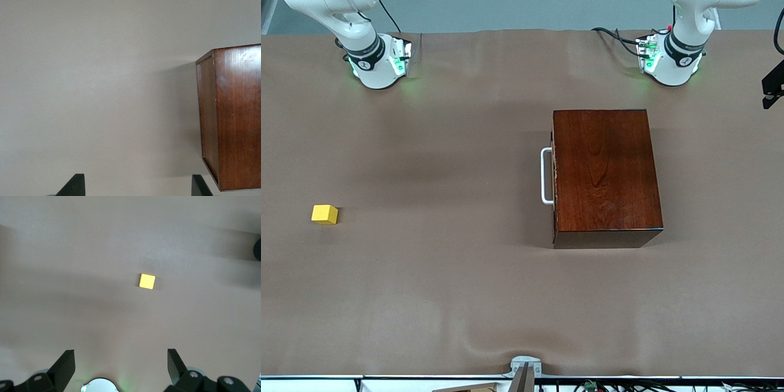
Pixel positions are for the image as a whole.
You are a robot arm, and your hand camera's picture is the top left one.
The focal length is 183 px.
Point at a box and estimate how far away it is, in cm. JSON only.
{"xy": [255, 113], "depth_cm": 41.7}
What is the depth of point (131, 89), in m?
0.639
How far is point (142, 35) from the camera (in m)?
0.608
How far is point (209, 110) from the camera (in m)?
0.486
